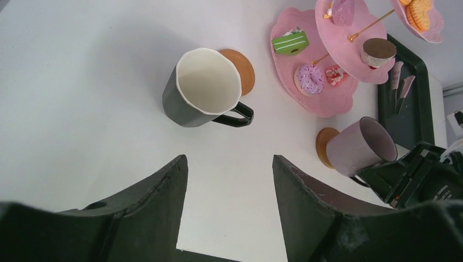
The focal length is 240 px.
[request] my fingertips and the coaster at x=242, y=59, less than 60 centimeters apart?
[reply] Yes
